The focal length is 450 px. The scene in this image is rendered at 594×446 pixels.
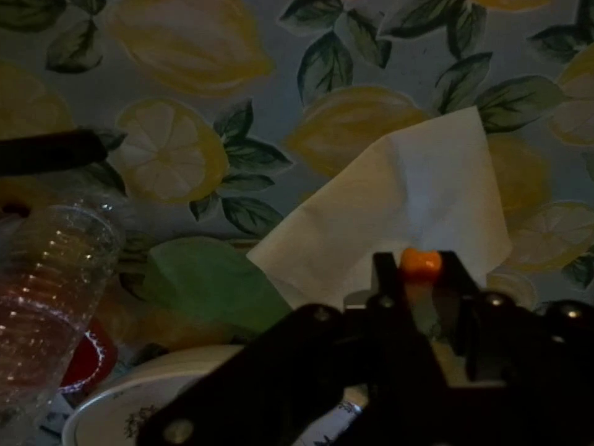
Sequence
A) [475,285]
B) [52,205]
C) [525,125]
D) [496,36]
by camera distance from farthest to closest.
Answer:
1. [52,205]
2. [525,125]
3. [496,36]
4. [475,285]

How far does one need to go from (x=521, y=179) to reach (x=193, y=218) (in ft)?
0.785

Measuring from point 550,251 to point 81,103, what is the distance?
35.8 centimetres

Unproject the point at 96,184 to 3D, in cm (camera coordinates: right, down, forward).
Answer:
(-13.6, -2.6, 32.5)

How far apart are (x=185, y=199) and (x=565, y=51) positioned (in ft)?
0.855

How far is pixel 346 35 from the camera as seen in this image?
0.252 meters

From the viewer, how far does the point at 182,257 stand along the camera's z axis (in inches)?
14.19

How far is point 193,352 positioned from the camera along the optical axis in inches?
15.90

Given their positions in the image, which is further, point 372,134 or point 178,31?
point 372,134

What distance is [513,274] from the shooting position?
37.7cm

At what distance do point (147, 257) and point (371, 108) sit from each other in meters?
0.211

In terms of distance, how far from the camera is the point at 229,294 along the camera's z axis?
0.388 m

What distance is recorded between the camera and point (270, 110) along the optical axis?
0.283m

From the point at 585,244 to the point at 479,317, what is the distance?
0.300 meters

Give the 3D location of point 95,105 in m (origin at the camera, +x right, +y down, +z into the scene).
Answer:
(-0.121, -0.071, 0.287)

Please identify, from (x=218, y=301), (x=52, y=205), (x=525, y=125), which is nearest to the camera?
(x=525, y=125)

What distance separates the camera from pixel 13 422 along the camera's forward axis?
9.45 inches

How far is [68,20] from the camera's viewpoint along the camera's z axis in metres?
0.257

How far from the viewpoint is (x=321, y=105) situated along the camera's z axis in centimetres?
28.0

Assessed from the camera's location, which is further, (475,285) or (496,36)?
(496,36)

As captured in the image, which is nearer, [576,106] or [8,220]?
[576,106]

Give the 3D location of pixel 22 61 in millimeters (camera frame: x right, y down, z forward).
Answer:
(-154, -91, 272)
